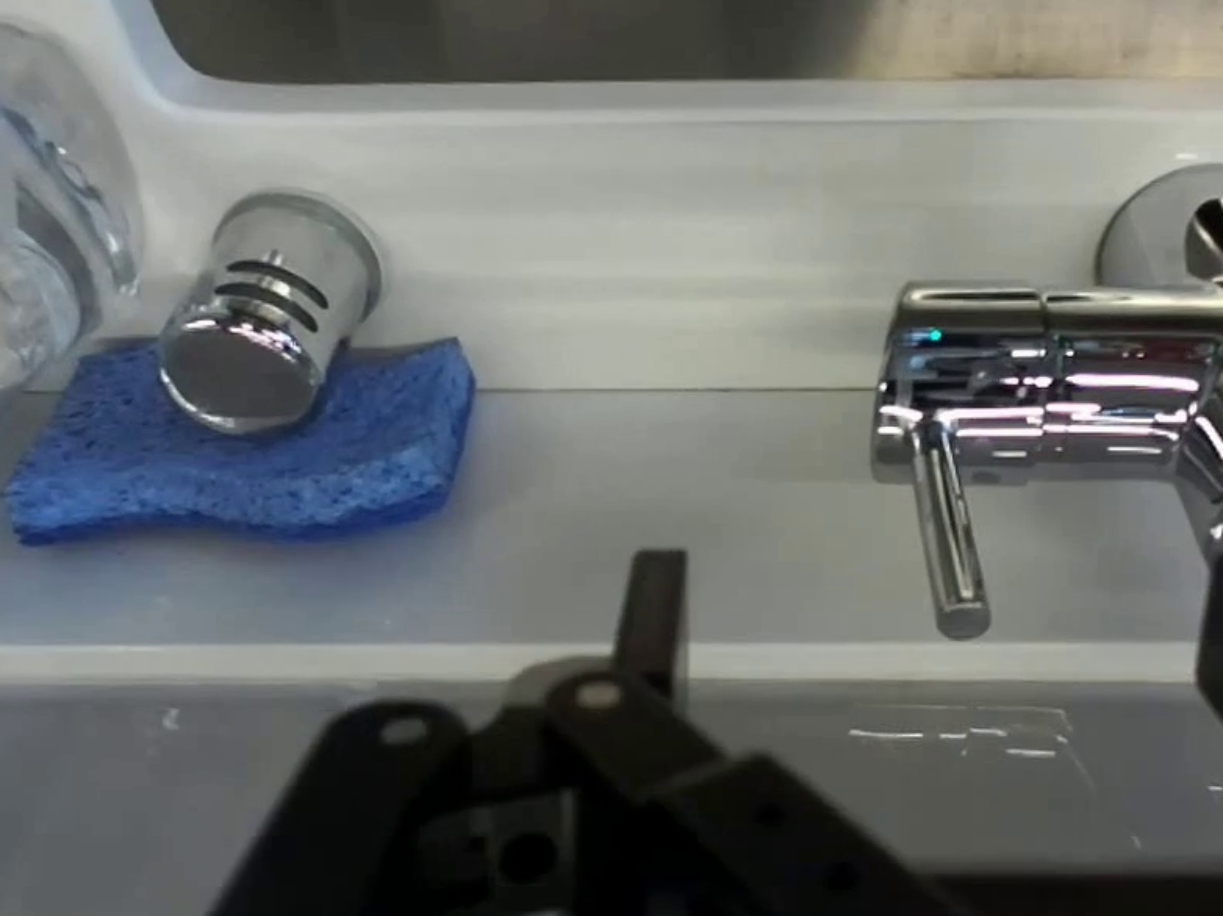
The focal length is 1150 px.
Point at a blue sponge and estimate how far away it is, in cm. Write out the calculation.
Location: (121, 471)
Opposite edges: (34, 444), (464, 439)
Apparent span = √((464 - 34)² + (444 - 439)²) = 430 px
True span ≈ 11.1 cm
Depth = focal length × true span / apparent span = 1150 × 11.1 / 430 = 29.7 cm
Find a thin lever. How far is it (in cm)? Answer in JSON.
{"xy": [934, 463], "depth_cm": 25.3}
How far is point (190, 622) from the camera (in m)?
0.289
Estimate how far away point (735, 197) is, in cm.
31.2
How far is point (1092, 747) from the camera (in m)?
0.277
